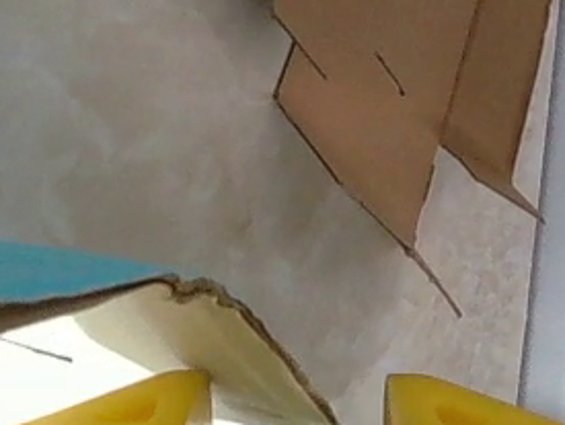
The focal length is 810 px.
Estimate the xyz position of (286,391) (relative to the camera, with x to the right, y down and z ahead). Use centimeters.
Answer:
(0.1, 2.1, 9.9)

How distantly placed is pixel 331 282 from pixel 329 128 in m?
0.068

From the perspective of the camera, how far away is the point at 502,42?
1.498 ft

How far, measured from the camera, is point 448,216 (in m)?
0.463

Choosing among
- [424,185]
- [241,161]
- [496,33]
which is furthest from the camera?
[496,33]

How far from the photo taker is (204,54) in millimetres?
262

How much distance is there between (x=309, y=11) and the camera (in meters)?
0.305

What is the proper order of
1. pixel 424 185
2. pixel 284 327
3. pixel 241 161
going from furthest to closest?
pixel 424 185, pixel 284 327, pixel 241 161

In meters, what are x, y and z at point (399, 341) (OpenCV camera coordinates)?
(0.060, 0.065, 0.424)

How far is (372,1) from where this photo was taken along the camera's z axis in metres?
0.348

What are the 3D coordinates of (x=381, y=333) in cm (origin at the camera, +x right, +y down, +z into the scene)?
(4.8, 5.8, 40.5)

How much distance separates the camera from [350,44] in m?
0.336

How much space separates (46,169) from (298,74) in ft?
0.403

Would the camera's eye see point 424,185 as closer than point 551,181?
Yes

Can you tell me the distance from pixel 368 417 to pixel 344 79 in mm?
170

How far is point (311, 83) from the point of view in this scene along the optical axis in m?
0.316

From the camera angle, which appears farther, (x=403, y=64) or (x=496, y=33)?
(x=496, y=33)

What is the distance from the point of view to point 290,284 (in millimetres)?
326

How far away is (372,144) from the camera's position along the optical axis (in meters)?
0.365

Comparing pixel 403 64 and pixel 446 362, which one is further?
pixel 446 362

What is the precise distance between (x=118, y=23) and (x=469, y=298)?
0.339 meters

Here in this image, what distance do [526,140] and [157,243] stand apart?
383 millimetres
